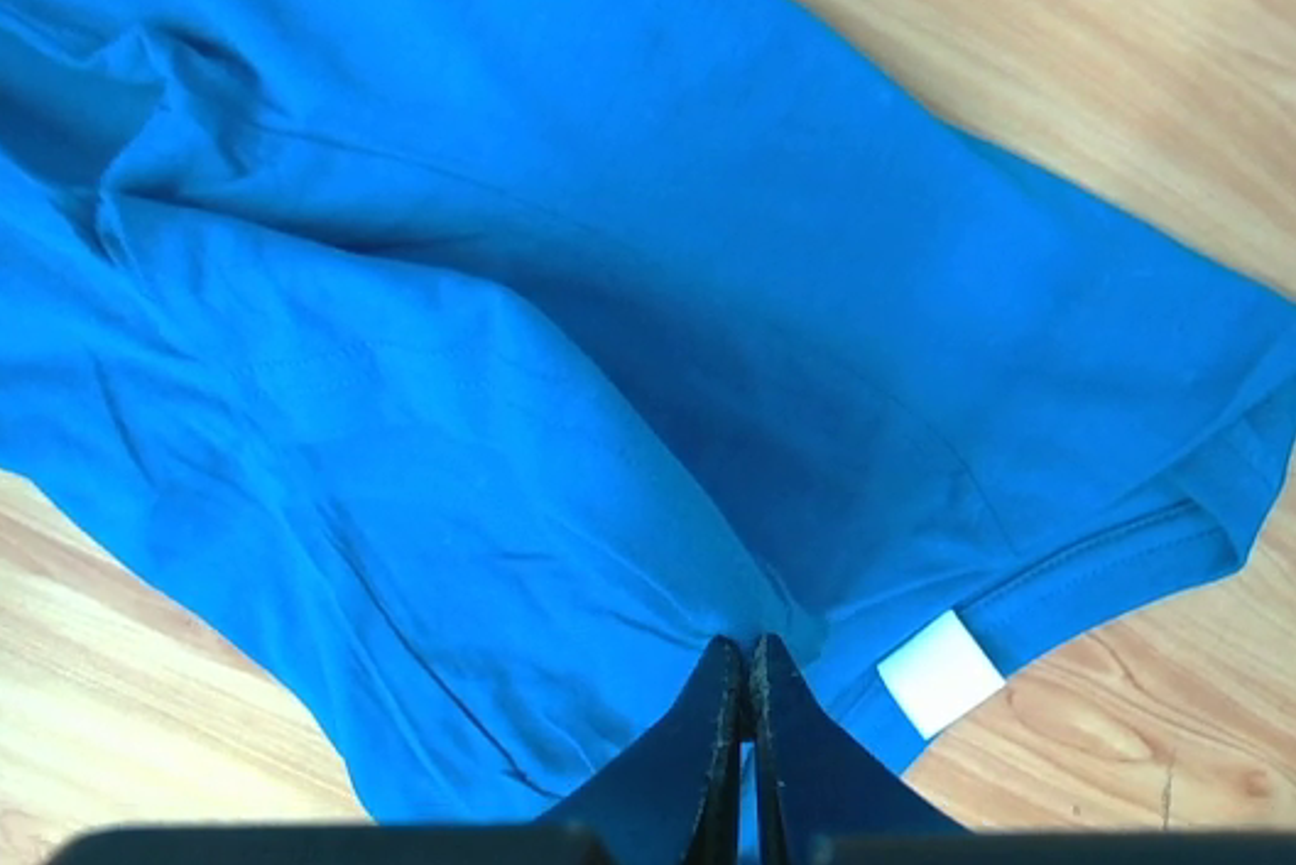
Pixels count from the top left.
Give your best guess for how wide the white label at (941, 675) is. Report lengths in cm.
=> 2.5 centimetres wide.
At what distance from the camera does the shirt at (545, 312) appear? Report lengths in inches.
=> That's 8.9 inches.
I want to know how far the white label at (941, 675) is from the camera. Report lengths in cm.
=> About 24.4 centimetres from the camera.
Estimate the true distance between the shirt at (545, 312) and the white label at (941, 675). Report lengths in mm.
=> roughly 134 millimetres
